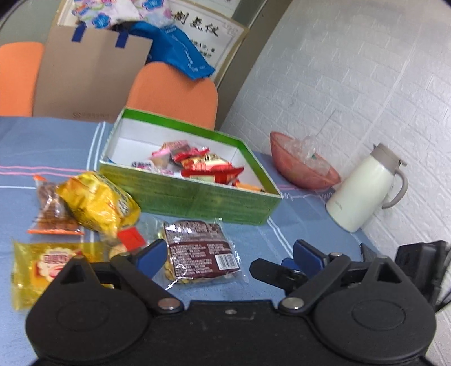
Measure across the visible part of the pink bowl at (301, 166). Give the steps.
Real span: about 19.8 cm
Edges: (270, 145), (329, 187)
Span in pixels = sqrt((329 - 270)^2 + (187 - 145)^2) = 72 px
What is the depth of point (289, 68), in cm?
80.8
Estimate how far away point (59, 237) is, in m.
0.16
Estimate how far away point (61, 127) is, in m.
0.30
